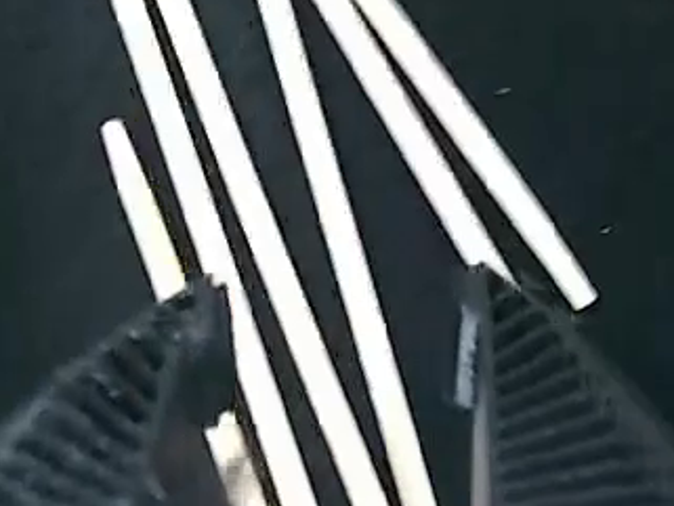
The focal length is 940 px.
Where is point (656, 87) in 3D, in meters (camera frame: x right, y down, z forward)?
(0.063, -0.033, 0.186)

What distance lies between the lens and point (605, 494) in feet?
0.311

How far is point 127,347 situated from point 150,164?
6.4cm

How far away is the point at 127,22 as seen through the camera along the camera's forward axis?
0.588 feet

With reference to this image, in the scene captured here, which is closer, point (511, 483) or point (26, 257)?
point (511, 483)

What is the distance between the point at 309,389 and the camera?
0.171 metres

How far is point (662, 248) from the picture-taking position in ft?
0.593

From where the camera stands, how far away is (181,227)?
0.571 ft

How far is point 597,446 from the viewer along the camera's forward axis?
3.98 inches

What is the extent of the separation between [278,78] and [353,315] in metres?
0.048

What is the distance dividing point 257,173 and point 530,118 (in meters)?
0.054

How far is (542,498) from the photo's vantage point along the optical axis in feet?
0.313

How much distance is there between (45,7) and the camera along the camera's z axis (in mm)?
178

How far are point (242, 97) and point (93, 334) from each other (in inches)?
2.03

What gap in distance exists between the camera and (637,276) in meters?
0.179

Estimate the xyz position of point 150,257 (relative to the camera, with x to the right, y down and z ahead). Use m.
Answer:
(-0.034, 0.001, 0.173)

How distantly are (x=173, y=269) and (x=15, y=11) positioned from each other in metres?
0.058

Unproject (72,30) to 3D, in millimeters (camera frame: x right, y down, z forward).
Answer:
(-50, -42, 178)

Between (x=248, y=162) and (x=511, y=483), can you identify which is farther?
(x=248, y=162)

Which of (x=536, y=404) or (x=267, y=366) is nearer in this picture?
(x=536, y=404)

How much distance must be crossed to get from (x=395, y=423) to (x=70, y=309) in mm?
61
